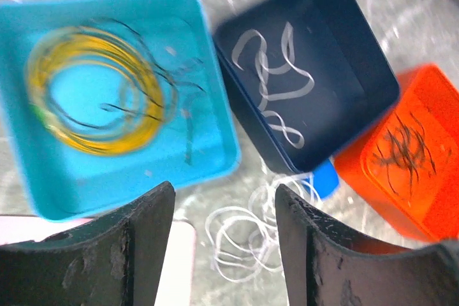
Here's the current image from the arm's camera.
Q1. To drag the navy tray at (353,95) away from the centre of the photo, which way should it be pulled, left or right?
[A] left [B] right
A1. B

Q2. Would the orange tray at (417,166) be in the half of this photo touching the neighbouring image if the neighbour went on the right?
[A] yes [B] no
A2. A

